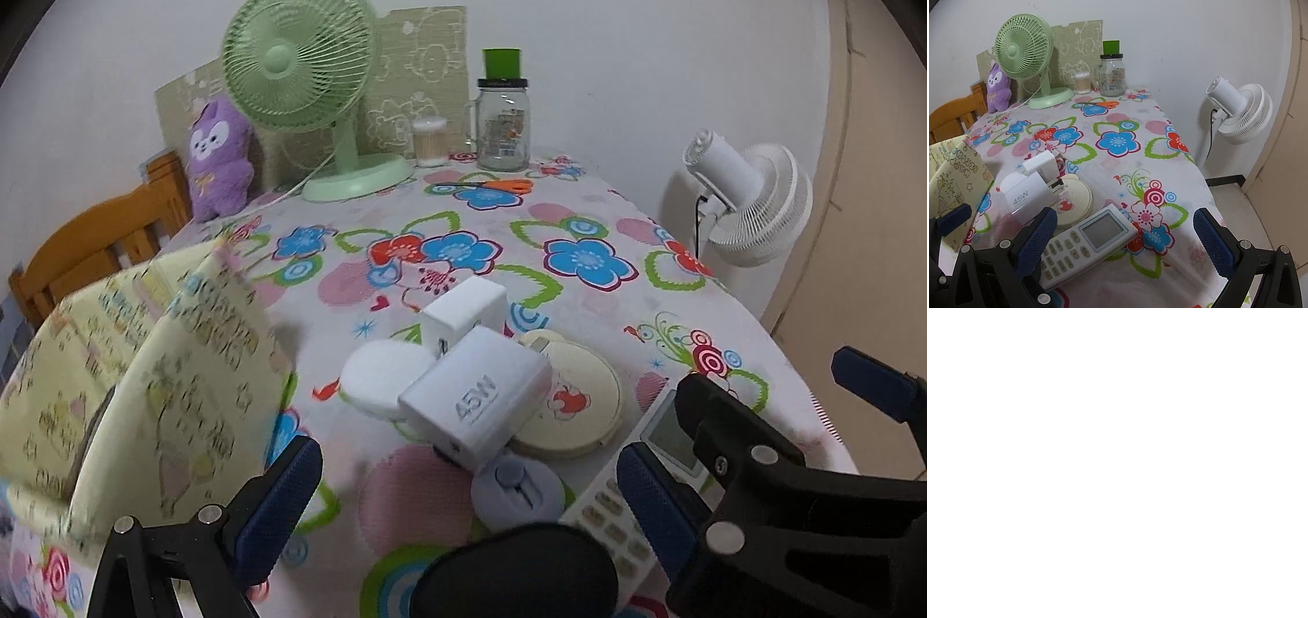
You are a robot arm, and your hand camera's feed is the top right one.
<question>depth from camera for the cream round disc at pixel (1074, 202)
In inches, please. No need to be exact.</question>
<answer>7in.</answer>
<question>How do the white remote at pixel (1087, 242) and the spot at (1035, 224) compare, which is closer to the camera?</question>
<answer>The spot at (1035, 224).</answer>
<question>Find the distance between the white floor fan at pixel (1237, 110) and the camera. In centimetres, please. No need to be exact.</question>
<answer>48cm.</answer>
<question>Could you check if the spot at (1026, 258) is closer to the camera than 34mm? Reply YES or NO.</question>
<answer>NO.</answer>
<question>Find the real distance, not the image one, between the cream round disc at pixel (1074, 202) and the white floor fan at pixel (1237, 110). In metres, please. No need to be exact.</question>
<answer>0.62m.</answer>
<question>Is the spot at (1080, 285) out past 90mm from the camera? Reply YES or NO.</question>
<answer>YES.</answer>
